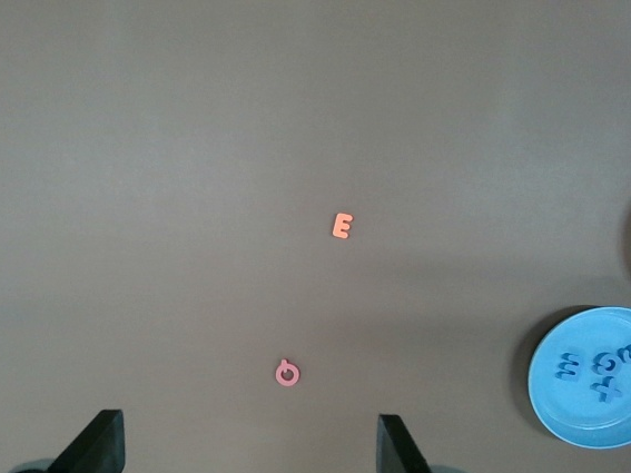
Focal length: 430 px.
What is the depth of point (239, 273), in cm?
59.9
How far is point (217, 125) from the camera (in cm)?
57.5
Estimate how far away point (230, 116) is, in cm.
57.2
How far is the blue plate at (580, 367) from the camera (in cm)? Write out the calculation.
True span ≈ 18.2 cm
Edge pixels: (579, 313), (579, 445)
Span in pixels = 445 - 313 = 132 px
Distance = focal length * true span / span in pixels = 430 * 18.2 / 132 = 59.3 cm
